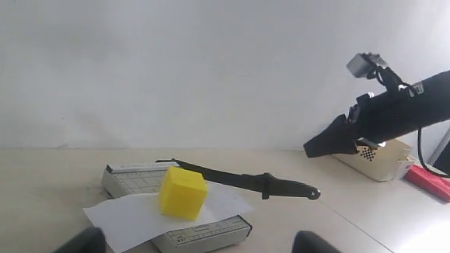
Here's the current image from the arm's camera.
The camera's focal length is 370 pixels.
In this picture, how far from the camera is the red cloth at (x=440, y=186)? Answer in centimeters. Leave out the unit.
144.0

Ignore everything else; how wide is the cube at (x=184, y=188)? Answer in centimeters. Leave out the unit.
7.5

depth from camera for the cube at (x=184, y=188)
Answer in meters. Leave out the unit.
0.592

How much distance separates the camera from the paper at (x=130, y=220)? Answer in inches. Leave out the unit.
22.6

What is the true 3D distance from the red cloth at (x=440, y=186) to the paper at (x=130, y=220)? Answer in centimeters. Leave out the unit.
133.8

